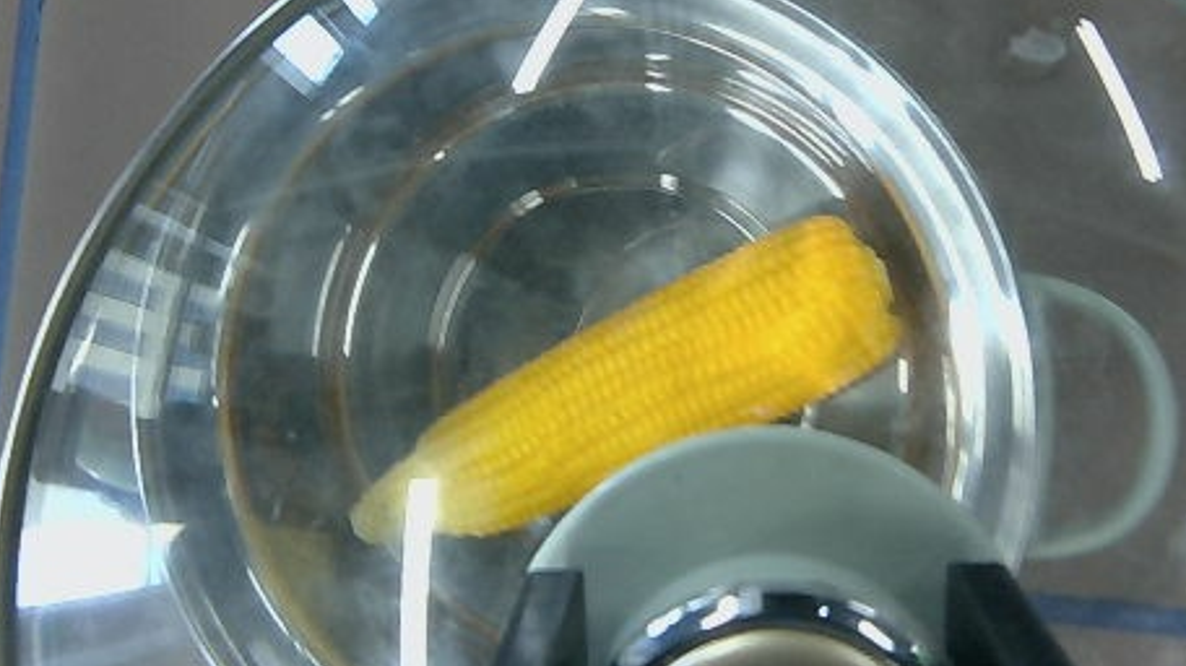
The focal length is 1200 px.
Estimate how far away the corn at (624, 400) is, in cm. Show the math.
Physical size ≈ 14.4 cm
Edges: (356, 535), (884, 271)
Apparent size = √((884 - 356)² + (535 - 271)²) = 590 px
Distance = focal length · physical size / apparent size = 1200 · 14.4 / 590 = 29.3 cm
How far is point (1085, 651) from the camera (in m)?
0.42
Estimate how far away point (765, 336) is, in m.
0.31
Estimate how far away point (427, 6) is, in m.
0.22
